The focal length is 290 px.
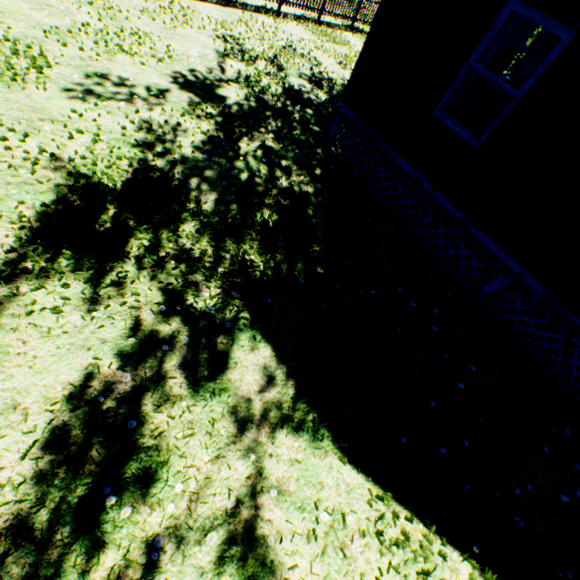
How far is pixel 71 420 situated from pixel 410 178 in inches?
262

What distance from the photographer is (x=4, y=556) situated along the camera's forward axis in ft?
7.20

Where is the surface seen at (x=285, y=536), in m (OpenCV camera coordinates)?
(-0.05, 2.26, 2.67)

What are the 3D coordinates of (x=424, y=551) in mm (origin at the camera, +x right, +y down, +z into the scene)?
(1251, 2430, 2695)

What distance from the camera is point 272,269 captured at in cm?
459

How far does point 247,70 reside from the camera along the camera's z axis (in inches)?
332

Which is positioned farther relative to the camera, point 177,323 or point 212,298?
point 212,298

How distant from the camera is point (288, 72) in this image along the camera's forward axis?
31.0ft

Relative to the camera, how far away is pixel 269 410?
343 cm

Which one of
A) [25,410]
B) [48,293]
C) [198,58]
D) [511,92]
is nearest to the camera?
[25,410]

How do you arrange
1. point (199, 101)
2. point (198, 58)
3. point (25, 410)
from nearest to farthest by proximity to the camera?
point (25, 410) → point (199, 101) → point (198, 58)

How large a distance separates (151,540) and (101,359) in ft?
5.82

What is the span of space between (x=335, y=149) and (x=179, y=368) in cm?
634

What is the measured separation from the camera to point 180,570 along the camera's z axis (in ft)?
8.05

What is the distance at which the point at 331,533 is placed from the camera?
2.70 meters

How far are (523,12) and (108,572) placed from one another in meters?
7.82

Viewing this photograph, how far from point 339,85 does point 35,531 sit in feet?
40.7

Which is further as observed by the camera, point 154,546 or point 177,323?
point 177,323

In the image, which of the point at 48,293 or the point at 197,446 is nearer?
the point at 197,446

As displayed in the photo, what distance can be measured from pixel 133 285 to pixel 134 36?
25.3 feet

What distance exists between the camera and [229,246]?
4.55m

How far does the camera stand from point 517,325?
5.45 m

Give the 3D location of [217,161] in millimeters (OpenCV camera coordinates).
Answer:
(-1421, -2529, 5719)
